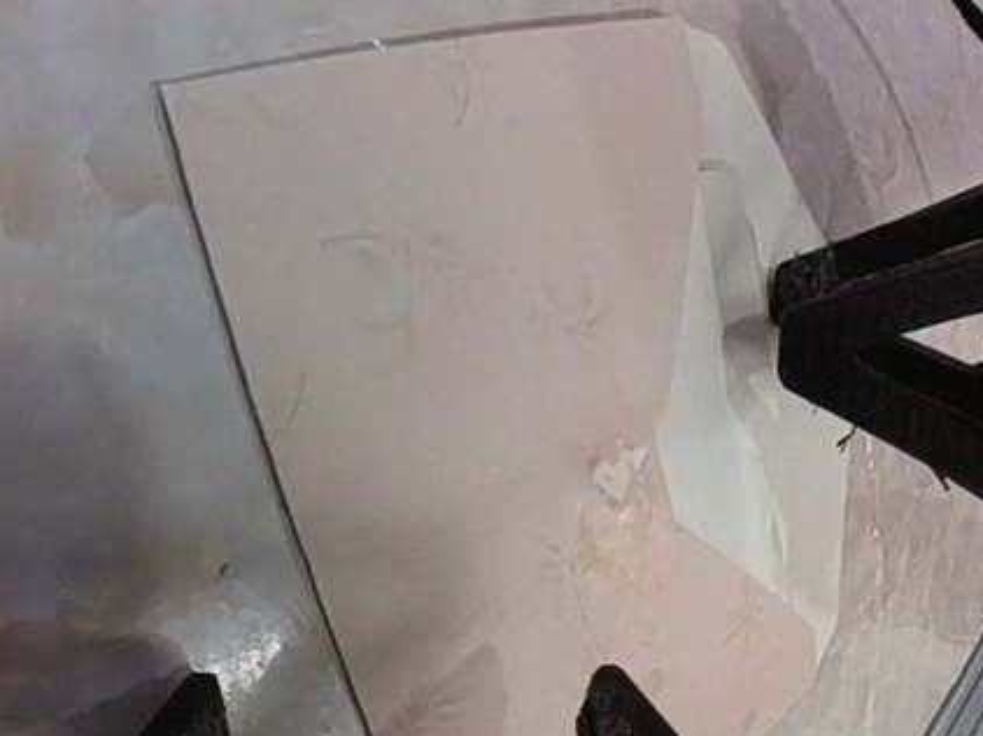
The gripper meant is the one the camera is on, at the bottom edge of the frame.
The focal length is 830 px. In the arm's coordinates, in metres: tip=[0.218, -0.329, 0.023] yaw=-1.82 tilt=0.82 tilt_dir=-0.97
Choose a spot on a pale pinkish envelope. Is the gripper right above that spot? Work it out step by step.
Pale pinkish envelope: pixel (446, 227)
Where the gripper would land: (336, 674)
Offset right in the image ≈ 0.020 m
Offset up in the image ≈ 0.065 m
Image right, in the arm's axes = (cos(yaw), sin(yaw)) = (cos(-1.82), sin(-1.82)) = (-0.247, -0.969)
Image up, in the arm's axes = (-sin(yaw), cos(yaw)) = (0.969, -0.247)
Move = offset right * image right + offset up * image up = 0.020 * (-0.247, -0.969) + 0.065 * (0.969, -0.247) = (0.058, -0.035) m
New position = tip + move = (0.218, -0.329) + (0.058, -0.035) = (0.276, -0.364) m
Distance to move = sqrt(0.058^2 + (-0.035)^2) = 0.068 m
Lined up (within 0.02 m)? 0.068 >= 0.02, so no
